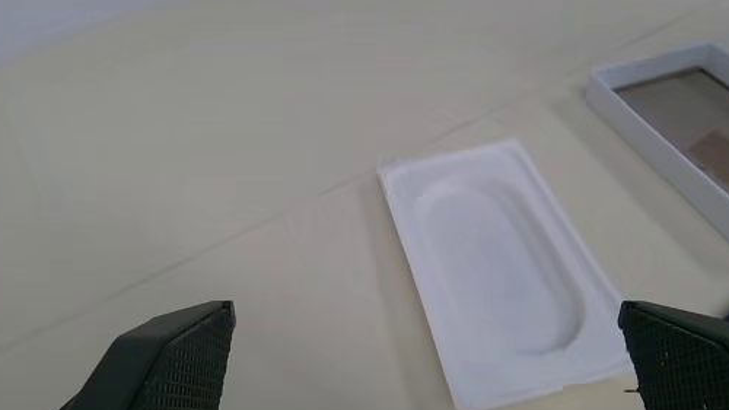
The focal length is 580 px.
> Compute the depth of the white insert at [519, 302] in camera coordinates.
25.4 cm
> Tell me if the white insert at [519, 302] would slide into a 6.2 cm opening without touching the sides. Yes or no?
no
